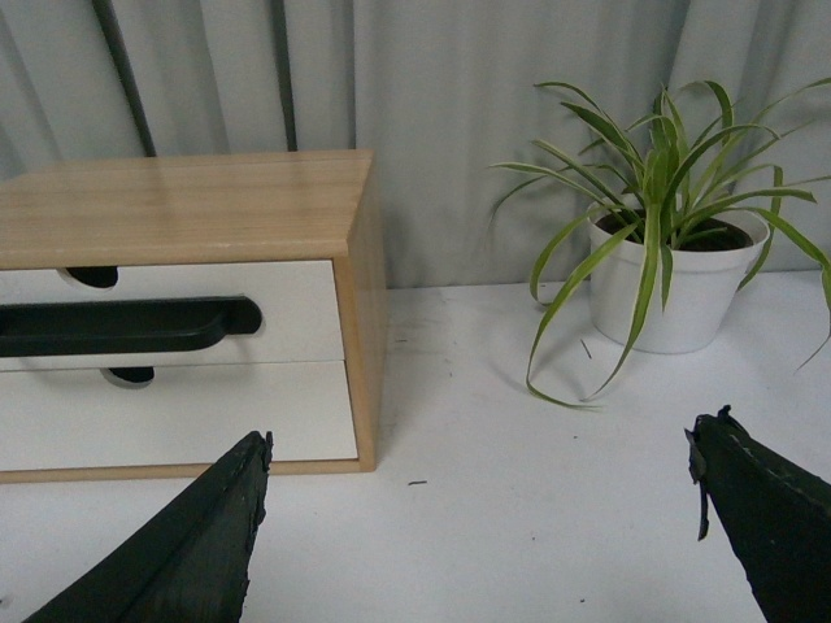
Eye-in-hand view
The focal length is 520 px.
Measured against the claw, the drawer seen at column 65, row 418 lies left.
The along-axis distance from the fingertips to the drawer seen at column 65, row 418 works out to 23 cm.
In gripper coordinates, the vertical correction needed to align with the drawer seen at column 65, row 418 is 20 cm down.
